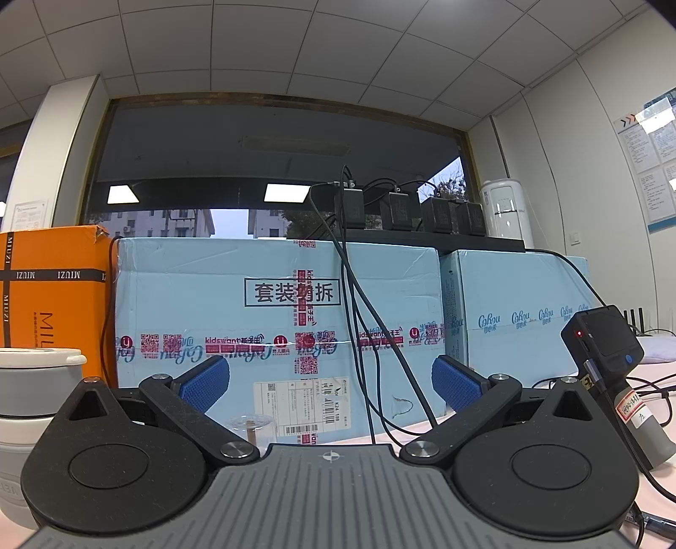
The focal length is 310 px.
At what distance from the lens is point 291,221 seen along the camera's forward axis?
3644 mm

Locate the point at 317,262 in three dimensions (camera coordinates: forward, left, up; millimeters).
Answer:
(445, 16, 27)

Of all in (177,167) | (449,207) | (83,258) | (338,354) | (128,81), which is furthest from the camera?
(177,167)

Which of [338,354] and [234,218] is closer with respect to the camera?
[338,354]

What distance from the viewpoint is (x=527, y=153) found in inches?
85.44

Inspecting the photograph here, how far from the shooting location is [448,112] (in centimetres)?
256.6

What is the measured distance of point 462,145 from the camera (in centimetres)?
289.0

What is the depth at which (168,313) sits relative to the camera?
36.7cm

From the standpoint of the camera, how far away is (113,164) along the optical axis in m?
2.363

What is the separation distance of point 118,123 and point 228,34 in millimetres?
1368

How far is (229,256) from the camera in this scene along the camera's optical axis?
40.6 centimetres

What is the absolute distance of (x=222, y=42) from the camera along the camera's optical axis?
63.19 inches

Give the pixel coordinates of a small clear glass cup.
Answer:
[252,426]

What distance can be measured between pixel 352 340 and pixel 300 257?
0.137 metres

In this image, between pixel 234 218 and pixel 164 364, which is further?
pixel 234 218

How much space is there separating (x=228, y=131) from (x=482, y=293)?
286.1cm

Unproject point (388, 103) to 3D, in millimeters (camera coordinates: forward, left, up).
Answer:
(2483, -542, 1608)

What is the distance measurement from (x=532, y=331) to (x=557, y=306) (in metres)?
0.116
